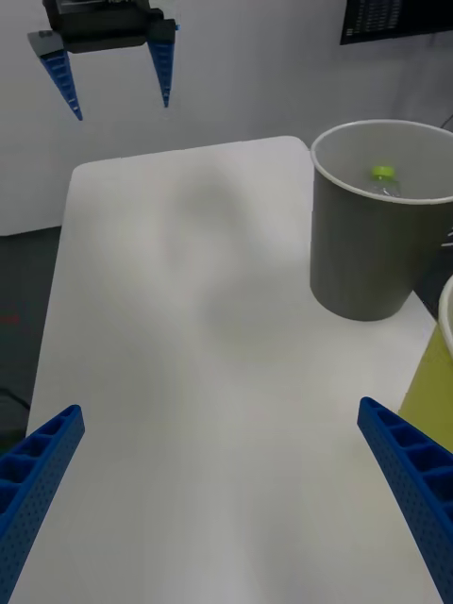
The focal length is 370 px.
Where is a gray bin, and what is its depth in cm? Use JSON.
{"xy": [362, 244], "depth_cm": 45.5}
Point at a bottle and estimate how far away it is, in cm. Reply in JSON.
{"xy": [381, 175], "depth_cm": 54.1}
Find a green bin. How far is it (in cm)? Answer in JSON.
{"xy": [436, 377], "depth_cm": 30.1}
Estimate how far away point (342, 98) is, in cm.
181.7
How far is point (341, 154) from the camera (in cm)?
53.7
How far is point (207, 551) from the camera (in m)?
0.380
